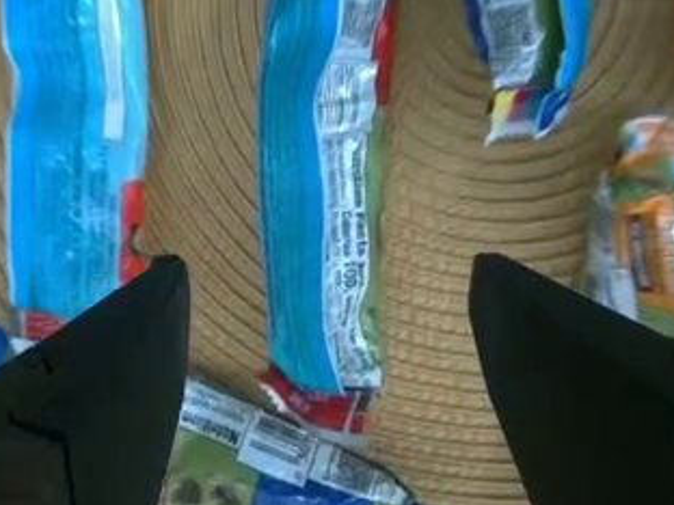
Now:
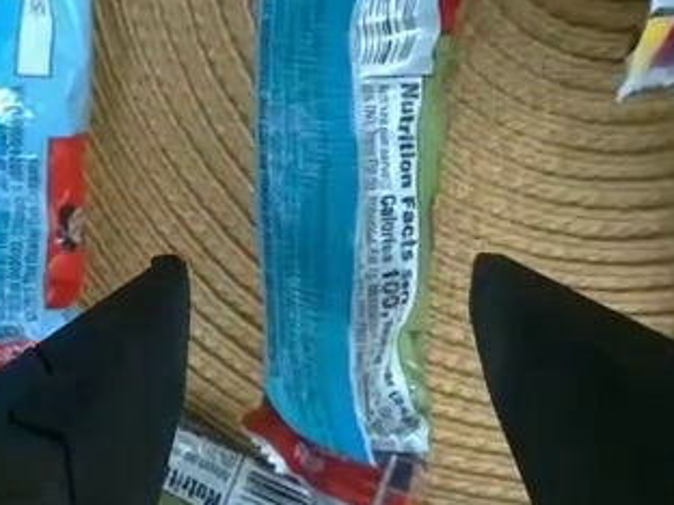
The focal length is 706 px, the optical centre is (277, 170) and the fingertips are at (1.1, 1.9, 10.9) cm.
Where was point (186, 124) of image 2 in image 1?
[211, 171]
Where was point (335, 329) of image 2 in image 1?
[313, 303]
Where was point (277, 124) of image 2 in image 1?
[270, 167]
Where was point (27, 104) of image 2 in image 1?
[108, 158]
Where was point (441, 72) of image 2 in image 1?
[380, 130]
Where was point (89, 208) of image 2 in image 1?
[148, 227]
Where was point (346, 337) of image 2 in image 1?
[320, 309]
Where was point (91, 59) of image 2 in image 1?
[148, 129]
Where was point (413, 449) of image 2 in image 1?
[370, 385]
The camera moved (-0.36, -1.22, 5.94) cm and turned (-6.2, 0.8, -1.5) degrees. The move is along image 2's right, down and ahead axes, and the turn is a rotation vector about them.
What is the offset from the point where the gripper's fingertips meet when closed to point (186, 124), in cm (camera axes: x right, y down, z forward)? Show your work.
In image 1: (211, 171)
Lens distortion: small
Without the rotation = (211, 171) rotated by (6.2, -0.8, 1.5) degrees = (202, 92)
Parallax in y = 92 - 124 = -32 px
Pixels from centre = 92 - 170 = -78 px
Depth = (focal length * move down - pixels from centre * move ahead) / parallax = (706 * (-1.22) - (-78) * 5.94) / (-32) = (-861.32 - (-463.32)) / (-32) = -398 / (-32) = 12.4 cm
Right of the camera = (x - centre x) * depth / focal length = (186 - 277) * 12.4 / 706 = -1.6 cm
Down from the camera = (y - centre y) * depth / focal length = (124 - 170) * 12.4 / 706 = -0.8 cm
From the fingertips = (right, down, depth) - fingertips = (-1.6, -0.8, 12.4) - (1.1, 1.9, 10.9) = (-2.7, -2.7, 1.5) cm
Between the fingers? no
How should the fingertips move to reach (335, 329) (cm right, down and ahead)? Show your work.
In image 1: (313, 303)
Lens distortion: small
Without the rotation = (313, 303) rotated by (6.2, -0.8, 1.5) degrees = (300, 226)
Parallax in y = 226 - 329 = -103 px
Pixels from centre = 226 - 170 = 56 px
Depth = (focal length * move down - pixels from centre * move ahead) / parallax = (706 * (-1.22) - 56 * 5.94) / (-103) = (-861.32 - 332.64) / (-103) = -1193.96 / (-103) = 11.6 cm
Right of the camera = (x - centre x) * depth / focal length = (335 - 277) * 11.6 / 706 = 1.0 cm
Down from the camera = (y - centre y) * depth / focal length = (329 - 170) * 11.6 / 706 = 2.6 cm
From the fingertips = (right, down, depth) - fingertips = (1.0, 2.6, 11.6) - (1.1, 1.9, 10.9) = (-0.1, 0.7, 0.7) cm
Between the fingers? yes
